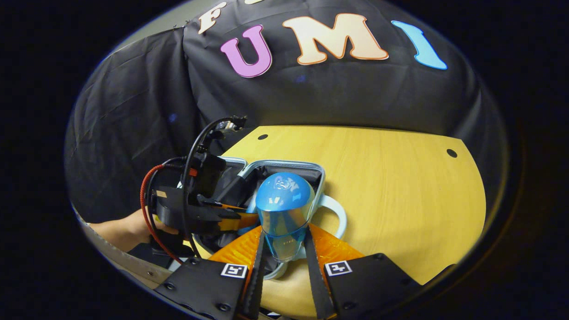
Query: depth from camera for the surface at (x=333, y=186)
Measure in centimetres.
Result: Roughly 38.9 cm
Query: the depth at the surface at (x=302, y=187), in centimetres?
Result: Roughly 9.4 cm
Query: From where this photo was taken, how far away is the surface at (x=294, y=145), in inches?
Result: Roughly 23.8 in
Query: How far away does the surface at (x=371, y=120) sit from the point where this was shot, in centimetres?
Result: Roughly 54.6 cm
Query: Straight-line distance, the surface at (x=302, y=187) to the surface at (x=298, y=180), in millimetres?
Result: Roughly 6 mm
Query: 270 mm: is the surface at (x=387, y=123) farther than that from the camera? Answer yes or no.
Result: Yes
